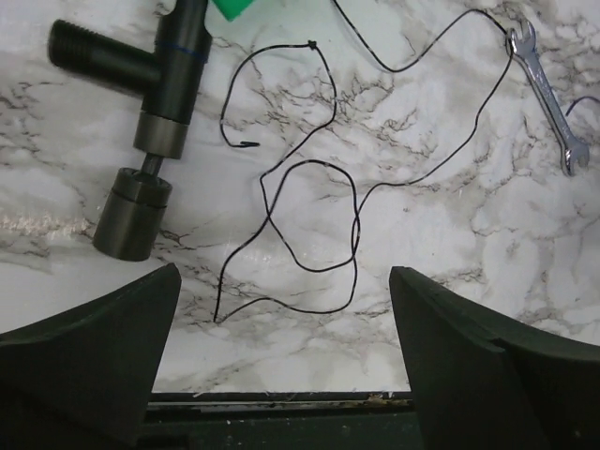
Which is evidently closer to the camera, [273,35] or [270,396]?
[273,35]

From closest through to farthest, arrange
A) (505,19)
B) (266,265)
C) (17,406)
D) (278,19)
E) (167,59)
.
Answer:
1. (17,406)
2. (167,59)
3. (278,19)
4. (266,265)
5. (505,19)

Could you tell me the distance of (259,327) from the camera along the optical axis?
0.799 feet

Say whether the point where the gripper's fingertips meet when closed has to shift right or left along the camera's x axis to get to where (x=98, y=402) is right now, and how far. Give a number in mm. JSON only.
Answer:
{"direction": "left", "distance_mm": 44}

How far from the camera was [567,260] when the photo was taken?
35.7 centimetres

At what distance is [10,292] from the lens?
184 mm

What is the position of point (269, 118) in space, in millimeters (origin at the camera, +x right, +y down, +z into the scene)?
(-19, -64, 213)

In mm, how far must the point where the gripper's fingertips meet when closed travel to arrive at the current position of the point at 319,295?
112

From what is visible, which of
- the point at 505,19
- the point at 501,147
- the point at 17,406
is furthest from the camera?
the point at 501,147

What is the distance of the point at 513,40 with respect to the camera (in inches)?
10.43

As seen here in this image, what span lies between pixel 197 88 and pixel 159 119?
25 millimetres

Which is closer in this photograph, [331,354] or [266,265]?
[266,265]

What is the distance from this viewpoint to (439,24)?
0.241 m

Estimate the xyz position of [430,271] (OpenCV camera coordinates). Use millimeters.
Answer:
(102, 33, 291)

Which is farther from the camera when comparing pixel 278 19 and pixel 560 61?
pixel 560 61

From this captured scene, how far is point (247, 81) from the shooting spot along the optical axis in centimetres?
20.4

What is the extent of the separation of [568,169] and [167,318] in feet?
1.150

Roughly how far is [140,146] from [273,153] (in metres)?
0.075

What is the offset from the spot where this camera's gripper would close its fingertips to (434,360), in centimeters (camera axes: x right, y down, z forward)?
(4.4, 1.9, -4.5)

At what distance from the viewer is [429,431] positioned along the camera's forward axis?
10.9 centimetres

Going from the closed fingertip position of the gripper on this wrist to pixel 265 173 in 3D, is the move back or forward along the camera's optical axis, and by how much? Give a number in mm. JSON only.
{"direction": "forward", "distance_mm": 70}

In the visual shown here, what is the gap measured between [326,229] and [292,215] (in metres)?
0.027

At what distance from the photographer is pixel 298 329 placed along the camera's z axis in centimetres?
25.6

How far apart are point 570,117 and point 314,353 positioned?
292mm

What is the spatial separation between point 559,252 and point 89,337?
0.397m

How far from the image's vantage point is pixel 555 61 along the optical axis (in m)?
0.289

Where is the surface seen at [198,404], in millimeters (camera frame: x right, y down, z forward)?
(-69, 115, 240)
